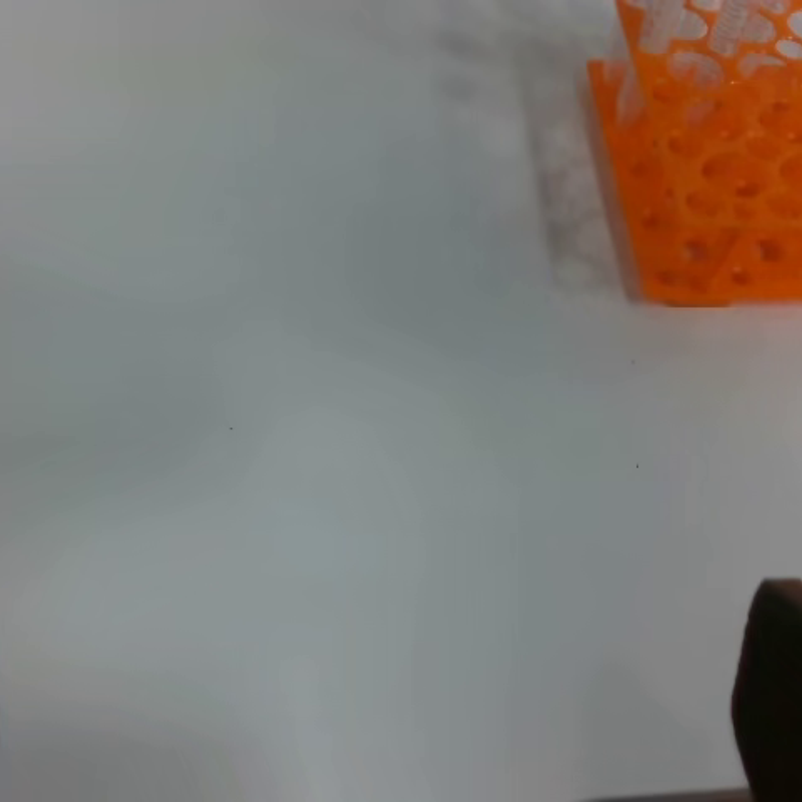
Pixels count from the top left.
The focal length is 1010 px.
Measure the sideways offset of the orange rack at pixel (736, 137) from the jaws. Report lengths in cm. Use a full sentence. The arm's lateral step to align the jaws with the orange rack at pixel (736, 137) is 18.2 centimeters right.
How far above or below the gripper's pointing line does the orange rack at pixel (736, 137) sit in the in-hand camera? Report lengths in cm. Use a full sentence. Viewed through the wrist-mounted camera, the orange rack at pixel (736, 137) is displaced vertically from the gripper's boresight by 0.3 centimeters up.
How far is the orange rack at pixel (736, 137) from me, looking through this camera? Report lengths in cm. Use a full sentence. The orange rack at pixel (736, 137) sits 47.6 centimeters from the camera.
